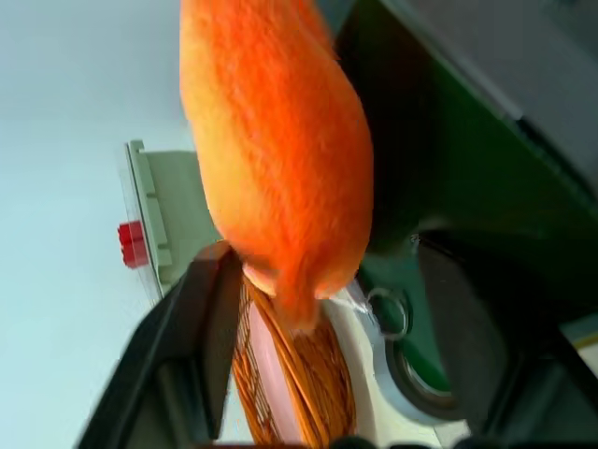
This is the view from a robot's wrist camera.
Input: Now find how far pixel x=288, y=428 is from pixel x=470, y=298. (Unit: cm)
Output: 39.4
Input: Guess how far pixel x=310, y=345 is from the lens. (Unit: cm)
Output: 30.8
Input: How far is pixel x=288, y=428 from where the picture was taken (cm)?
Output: 40.4
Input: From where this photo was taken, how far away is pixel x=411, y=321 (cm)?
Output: 11.5
